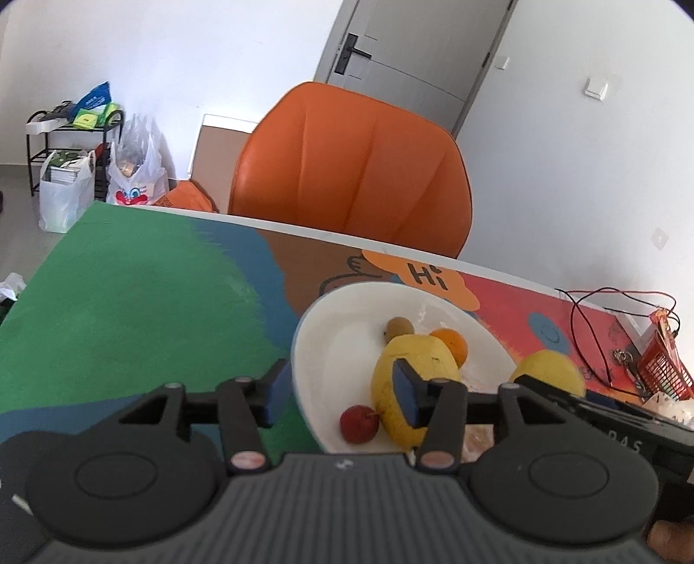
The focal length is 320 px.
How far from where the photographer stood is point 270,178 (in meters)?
0.533

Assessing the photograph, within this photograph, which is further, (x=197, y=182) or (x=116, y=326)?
(x=197, y=182)

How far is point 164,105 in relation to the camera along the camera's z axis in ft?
4.268

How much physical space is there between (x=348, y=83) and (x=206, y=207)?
0.963 metres

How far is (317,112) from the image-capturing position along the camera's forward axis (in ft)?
1.750

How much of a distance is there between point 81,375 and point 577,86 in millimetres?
1559

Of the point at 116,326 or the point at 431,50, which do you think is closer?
the point at 116,326

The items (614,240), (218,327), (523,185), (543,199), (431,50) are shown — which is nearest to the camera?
(218,327)

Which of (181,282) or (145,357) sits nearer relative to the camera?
(145,357)

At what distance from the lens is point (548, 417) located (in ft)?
0.242

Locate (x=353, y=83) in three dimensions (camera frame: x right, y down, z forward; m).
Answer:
(0.052, -1.062, 1.418)

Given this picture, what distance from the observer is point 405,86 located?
1.452m

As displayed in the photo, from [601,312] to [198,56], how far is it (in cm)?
190.4

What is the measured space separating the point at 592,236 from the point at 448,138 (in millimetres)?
654

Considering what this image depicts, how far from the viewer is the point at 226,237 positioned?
1.069 ft

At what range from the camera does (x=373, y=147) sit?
60.0cm

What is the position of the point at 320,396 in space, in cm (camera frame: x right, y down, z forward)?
(-1.4, 6.7, 19.3)

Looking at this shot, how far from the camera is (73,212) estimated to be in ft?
3.615

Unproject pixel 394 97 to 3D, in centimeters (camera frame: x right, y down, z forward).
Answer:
(27.5, -102.8, 149.4)

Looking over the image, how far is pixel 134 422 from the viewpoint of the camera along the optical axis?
0.071m

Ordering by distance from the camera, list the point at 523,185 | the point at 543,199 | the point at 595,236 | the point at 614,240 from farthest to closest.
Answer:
the point at 523,185 → the point at 543,199 → the point at 595,236 → the point at 614,240

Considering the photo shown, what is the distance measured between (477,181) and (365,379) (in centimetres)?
150.6

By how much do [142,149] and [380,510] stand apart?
172.4cm
